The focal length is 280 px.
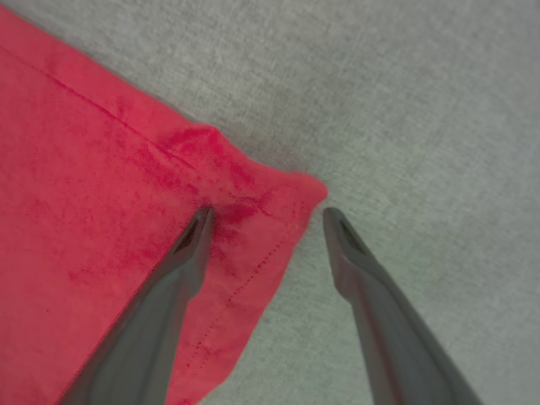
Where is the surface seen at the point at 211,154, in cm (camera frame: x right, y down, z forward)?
(-2.1, -1.7, 9.8)

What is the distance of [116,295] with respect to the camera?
0.11 m

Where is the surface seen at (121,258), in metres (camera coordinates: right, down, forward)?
(-0.058, 0.022, 0.106)

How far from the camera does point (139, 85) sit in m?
0.09

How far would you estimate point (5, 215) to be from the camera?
0.09m

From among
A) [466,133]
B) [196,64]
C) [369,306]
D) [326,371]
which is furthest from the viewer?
[326,371]

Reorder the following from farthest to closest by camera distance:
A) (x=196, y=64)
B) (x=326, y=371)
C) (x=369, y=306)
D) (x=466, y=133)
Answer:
(x=326, y=371), (x=466, y=133), (x=196, y=64), (x=369, y=306)

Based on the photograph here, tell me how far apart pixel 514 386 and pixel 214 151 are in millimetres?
220

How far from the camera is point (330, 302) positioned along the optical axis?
0.12m

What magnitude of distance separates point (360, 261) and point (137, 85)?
9.2 cm

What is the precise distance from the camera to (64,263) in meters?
0.10

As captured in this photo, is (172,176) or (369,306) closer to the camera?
(369,306)

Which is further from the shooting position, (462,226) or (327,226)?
(462,226)

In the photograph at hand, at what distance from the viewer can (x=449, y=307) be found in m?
0.13

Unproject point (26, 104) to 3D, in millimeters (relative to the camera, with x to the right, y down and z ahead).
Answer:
(-81, -32, 86)

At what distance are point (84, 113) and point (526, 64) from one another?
17.1cm

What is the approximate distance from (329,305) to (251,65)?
0.10 m

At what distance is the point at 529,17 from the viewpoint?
4.12 inches

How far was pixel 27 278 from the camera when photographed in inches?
4.03

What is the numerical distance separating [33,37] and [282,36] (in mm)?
80

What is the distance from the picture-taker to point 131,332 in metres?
0.06

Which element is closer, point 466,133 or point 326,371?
point 466,133

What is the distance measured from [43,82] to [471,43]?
155mm
